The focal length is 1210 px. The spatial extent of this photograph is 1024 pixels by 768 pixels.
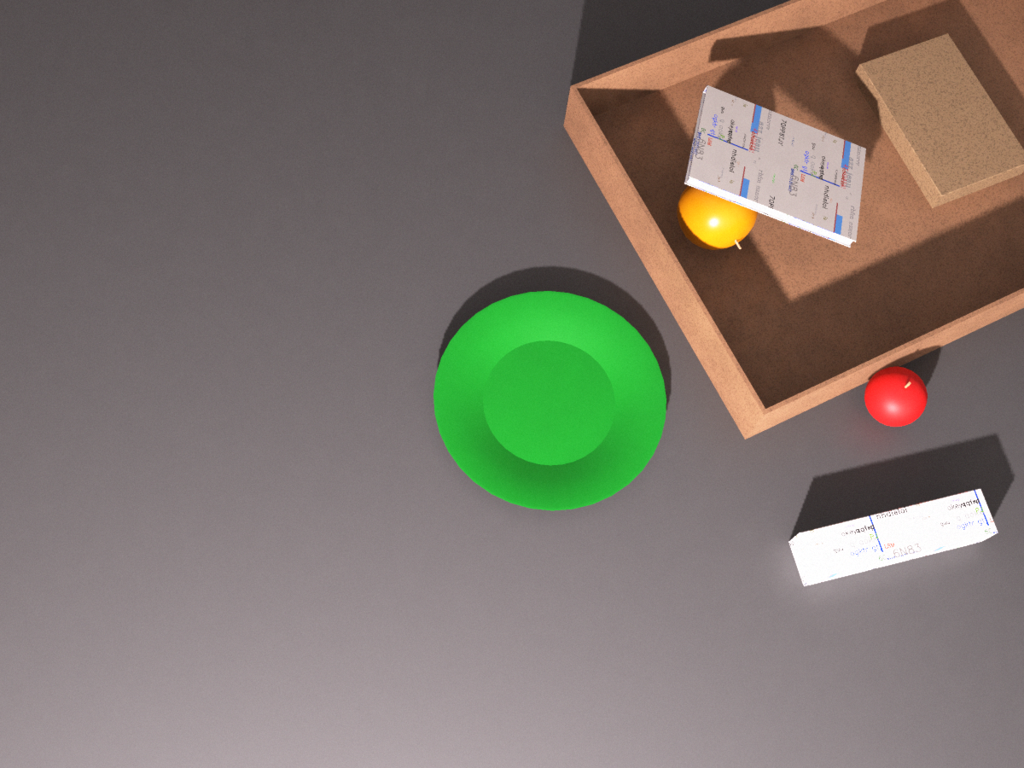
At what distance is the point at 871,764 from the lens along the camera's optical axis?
1103 millimetres

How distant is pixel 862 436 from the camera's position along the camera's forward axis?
3.990ft

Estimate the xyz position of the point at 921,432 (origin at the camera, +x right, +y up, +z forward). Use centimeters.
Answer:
(41.4, -4.9, 122.2)

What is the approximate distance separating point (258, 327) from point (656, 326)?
406mm

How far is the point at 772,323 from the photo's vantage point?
1252mm

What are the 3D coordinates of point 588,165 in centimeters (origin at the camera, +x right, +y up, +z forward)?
(8.3, 23.6, 130.4)

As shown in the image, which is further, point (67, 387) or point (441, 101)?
point (441, 101)

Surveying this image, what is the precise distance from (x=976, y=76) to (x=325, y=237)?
760mm

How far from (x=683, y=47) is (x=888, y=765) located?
2.453ft

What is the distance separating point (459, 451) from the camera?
3.836ft

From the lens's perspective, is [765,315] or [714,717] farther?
[765,315]

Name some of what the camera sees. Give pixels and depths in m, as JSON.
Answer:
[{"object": "plate", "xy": [549, 400], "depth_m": 1.206}]

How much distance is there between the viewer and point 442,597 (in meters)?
1.134

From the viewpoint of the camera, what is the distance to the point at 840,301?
1.265m

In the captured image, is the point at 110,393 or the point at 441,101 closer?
the point at 110,393

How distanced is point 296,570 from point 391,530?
9.6 cm

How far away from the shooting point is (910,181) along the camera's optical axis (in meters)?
1.322

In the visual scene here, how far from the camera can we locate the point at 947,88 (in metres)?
1.336
